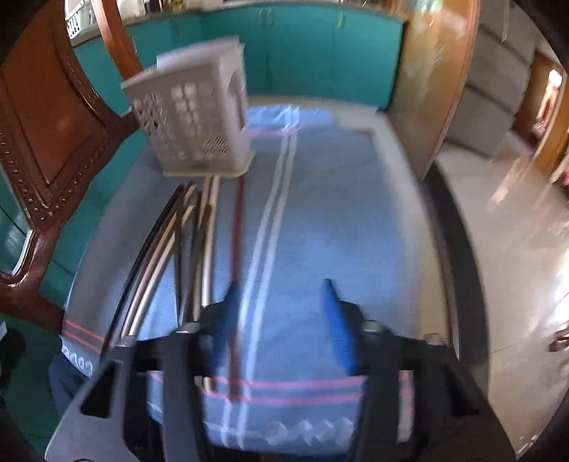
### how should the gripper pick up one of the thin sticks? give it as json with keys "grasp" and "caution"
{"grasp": "pinch one stick near its middle, across its thin side", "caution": "don't snag the cloth or nudge the sticks next to it"}

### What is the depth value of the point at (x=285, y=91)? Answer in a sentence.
Measured from the camera, the point at (x=285, y=91) is 51 inches away.

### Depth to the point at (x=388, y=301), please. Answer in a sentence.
The distance between the lens and the point at (x=388, y=301) is 6 inches.

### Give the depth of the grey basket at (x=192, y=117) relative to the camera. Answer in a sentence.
The distance from the camera to the grey basket at (x=192, y=117) comes out to 8 inches.

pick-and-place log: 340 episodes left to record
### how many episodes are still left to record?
there are 340 episodes left to record.

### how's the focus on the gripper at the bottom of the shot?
pretty blurry

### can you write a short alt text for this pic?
a black gripper reaches toward a bunch of thin sticks lying on a blue striped cloth, with a pale basket behind them.

